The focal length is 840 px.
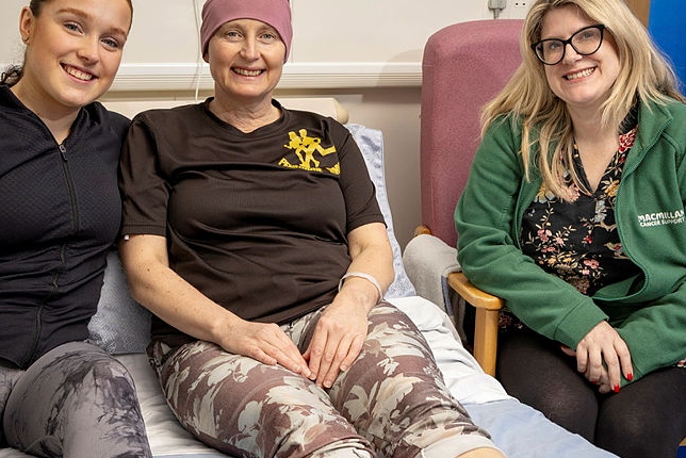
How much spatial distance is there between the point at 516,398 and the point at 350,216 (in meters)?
0.56

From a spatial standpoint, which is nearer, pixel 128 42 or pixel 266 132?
pixel 266 132

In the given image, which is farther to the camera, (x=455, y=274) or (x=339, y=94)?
(x=339, y=94)

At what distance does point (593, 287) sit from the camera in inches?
79.8

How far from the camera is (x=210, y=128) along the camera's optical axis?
194 cm

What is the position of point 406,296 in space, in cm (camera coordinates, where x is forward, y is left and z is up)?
(224, -17, -18)

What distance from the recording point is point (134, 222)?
1.80 metres

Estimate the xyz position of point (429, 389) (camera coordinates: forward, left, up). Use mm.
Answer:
(1521, -155, -287)

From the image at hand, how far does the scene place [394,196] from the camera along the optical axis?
9.80ft

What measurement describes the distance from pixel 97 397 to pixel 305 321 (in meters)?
0.49

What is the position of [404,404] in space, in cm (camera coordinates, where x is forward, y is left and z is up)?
(150, -11, -31)

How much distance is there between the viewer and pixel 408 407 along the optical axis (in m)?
1.49

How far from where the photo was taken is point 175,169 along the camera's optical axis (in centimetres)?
186

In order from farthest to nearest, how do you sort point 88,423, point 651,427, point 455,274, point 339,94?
1. point 339,94
2. point 455,274
3. point 651,427
4. point 88,423

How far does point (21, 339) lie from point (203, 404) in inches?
15.0

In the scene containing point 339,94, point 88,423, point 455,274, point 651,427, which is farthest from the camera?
point 339,94

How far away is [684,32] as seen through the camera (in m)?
2.59

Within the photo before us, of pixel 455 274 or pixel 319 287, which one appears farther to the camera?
pixel 455 274

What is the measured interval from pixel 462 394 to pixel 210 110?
34.4 inches

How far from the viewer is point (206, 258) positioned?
1.84 m

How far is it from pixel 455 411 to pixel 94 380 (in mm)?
634

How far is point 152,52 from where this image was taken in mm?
2588

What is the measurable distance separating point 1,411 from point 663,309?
1414mm
